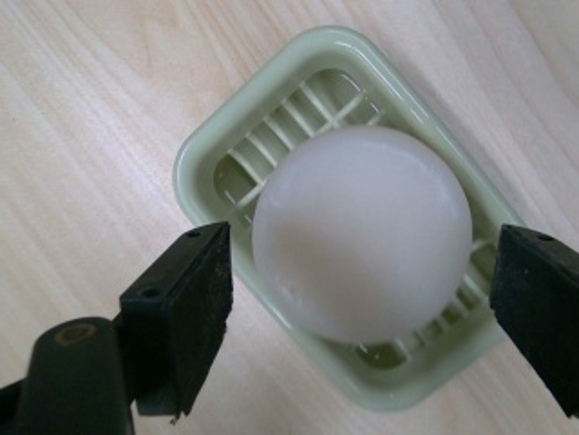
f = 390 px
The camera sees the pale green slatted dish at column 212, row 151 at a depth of 13.7 centimeters.
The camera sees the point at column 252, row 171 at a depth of 15.0 centimeters.
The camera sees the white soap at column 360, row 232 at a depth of 11.1 centimeters.
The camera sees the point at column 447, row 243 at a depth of 10.8 centimeters.
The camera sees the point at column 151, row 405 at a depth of 7.2 centimeters.
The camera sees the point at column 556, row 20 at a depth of 13.9 centimeters.
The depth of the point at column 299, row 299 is 11.7 centimeters.
